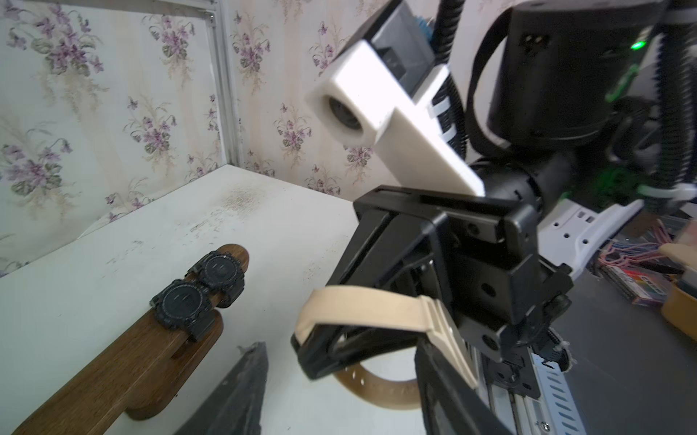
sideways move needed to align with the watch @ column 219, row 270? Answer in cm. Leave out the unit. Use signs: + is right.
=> -16.2
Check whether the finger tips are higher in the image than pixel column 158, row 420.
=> yes
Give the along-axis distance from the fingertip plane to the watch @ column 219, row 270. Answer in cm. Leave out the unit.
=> 18.9
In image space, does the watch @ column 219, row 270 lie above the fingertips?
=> yes
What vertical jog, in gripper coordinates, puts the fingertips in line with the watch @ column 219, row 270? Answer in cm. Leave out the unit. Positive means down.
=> 11.6
